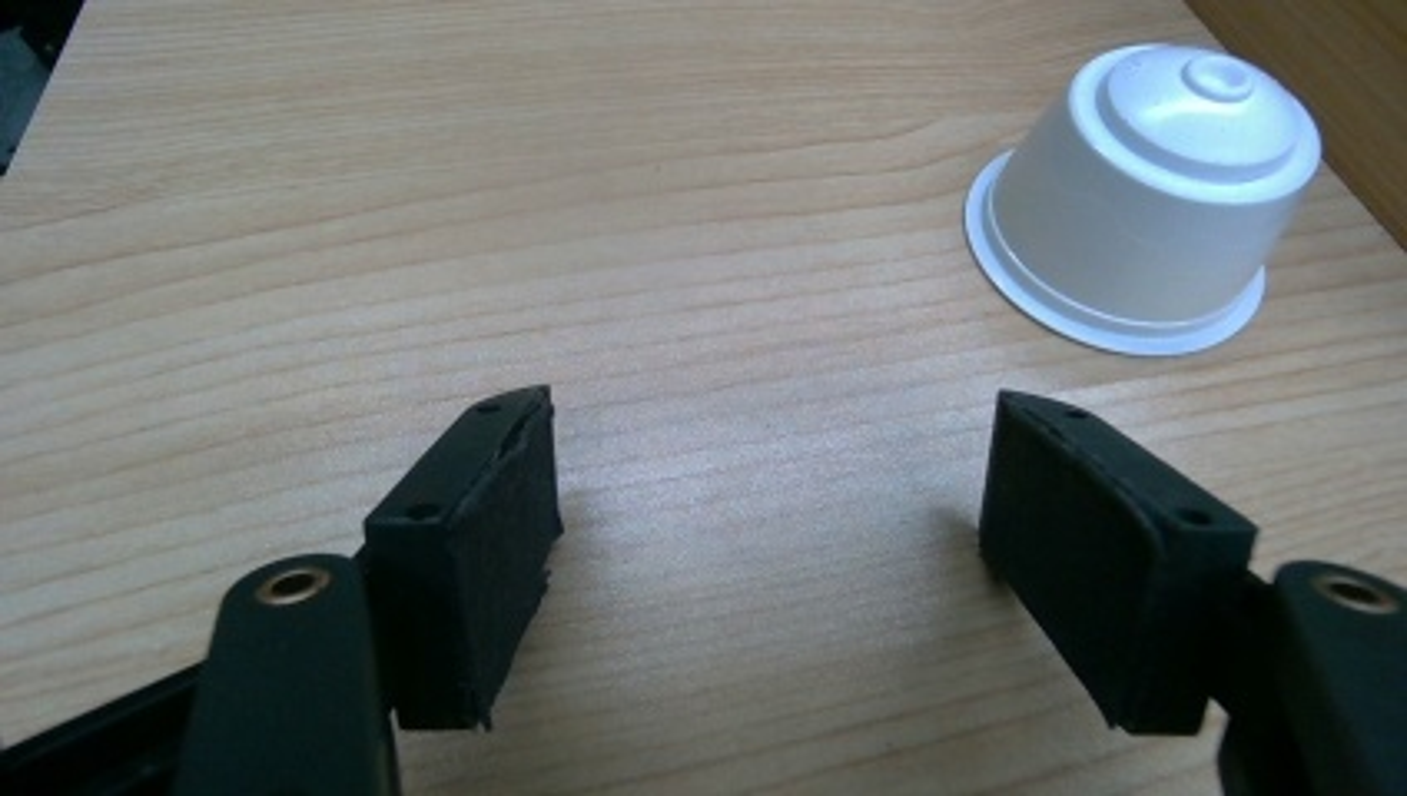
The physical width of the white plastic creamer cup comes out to 4 centimetres.
